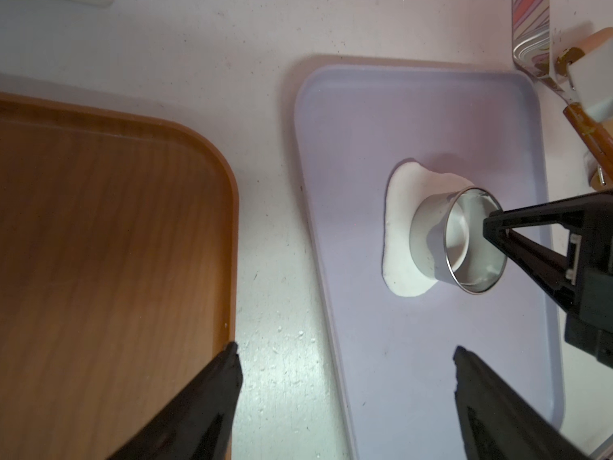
Question: What sign is the lavender tray @ (416, 101)'s horizontal offset from centre if rightward counts as positive, negative or positive?
Answer: positive

Question: When the wooden tray @ (80, 227) is dragged toward the photo's centre, which side of it leads, left or right?
Answer: right

Question: After flipping this image so left swaps with right, is the lavender tray @ (416, 101) on the left or right?
Answer: left

Question: Sharing only one half of the picture, left or right, which half would mostly show the wooden tray @ (80, 227)?
Answer: left

